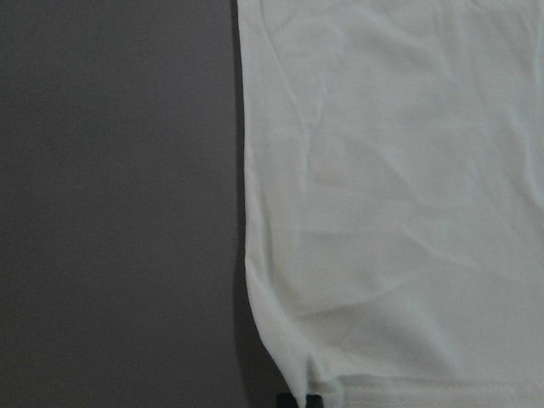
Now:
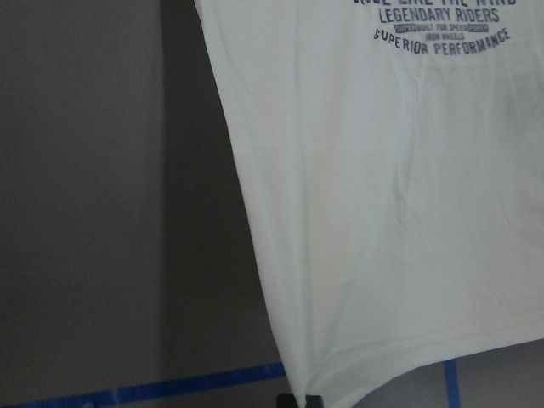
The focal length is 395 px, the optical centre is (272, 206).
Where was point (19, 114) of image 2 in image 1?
out of view
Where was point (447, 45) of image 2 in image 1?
out of view
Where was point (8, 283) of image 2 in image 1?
out of view
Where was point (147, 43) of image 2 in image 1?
out of view
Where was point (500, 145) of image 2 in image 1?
out of view
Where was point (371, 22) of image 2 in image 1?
out of view
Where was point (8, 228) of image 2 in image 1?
out of view
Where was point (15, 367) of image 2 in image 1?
out of view
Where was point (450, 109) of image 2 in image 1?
out of view
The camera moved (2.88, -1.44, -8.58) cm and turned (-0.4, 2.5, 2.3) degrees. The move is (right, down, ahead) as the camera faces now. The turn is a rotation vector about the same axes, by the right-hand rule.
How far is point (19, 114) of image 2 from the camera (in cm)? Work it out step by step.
In image 1: out of view, so can't triangulate
Depth ≈ 24.4 cm
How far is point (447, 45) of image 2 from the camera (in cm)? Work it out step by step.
In image 1: out of view, so can't triangulate
Depth ≈ 30.4 cm
